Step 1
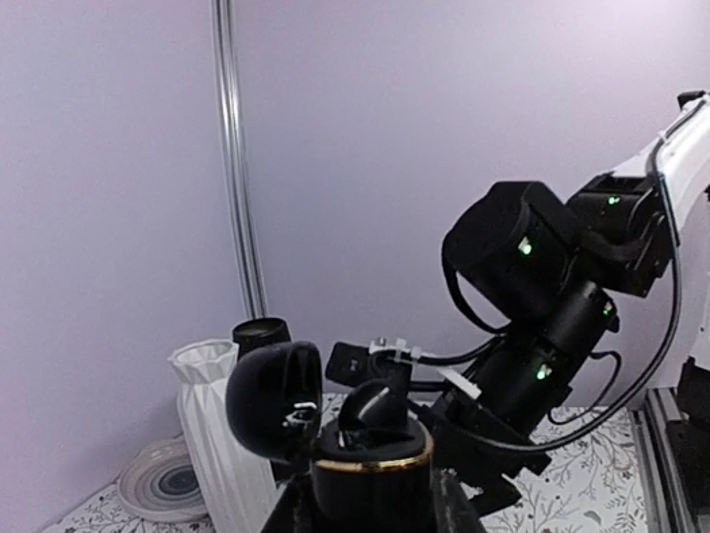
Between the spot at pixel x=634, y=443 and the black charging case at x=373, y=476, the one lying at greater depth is the spot at pixel x=634, y=443.
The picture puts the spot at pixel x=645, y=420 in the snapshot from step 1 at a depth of 23.3 inches.
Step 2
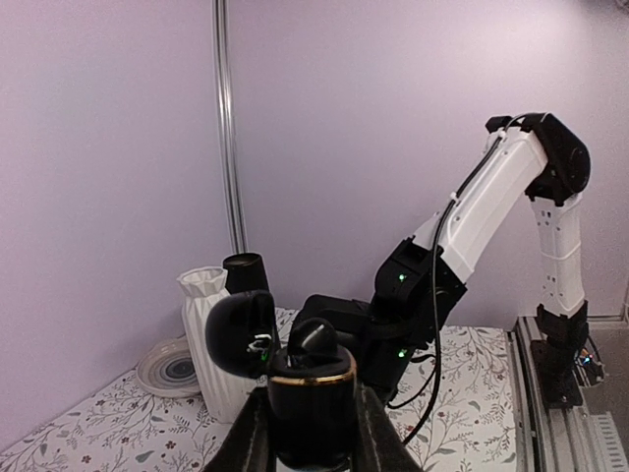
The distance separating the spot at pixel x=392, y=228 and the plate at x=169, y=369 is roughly 22.3 inches.
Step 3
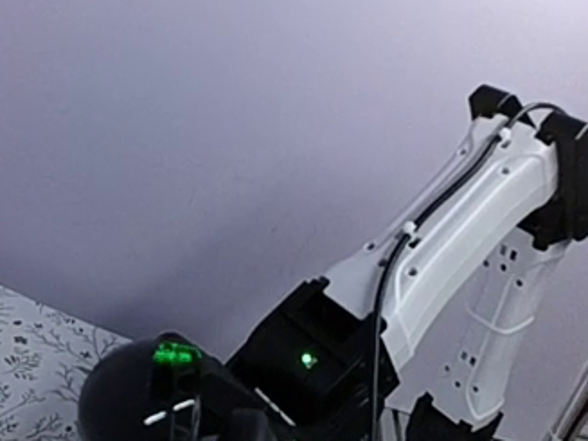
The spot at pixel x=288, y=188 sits 29.3 inches from the camera.
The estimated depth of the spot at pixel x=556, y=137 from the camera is 14.9 inches.
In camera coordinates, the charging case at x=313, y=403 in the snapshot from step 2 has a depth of 2.6 inches.
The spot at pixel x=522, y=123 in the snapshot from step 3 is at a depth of 15.7 inches.
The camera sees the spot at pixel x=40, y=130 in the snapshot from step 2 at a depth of 16.6 inches.
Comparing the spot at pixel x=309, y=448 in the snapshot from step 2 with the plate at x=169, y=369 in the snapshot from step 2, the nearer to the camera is the spot at pixel x=309, y=448 in the snapshot from step 2.
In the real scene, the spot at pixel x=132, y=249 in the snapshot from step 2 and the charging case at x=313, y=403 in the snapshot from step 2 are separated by 26.1 inches, point to point.
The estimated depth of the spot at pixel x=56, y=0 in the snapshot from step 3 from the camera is 28.0 inches.
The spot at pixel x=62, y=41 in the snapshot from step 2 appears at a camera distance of 16.5 inches.
